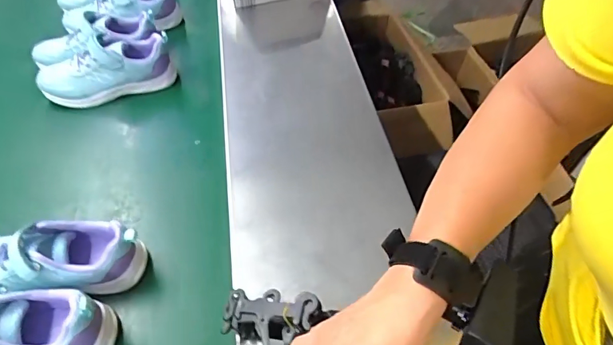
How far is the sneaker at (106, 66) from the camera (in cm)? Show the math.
Edges: (37, 86), (169, 52)
Physical span across the line of sight: about 24.8 cm
Span in the image = sqrt((169 - 37)^2 + (86 - 52)^2) = 136 px
Focal length: about 410 px
Depth = focal length * physical span / span in the image = 410 * 24.8 / 136 = 74.8 cm
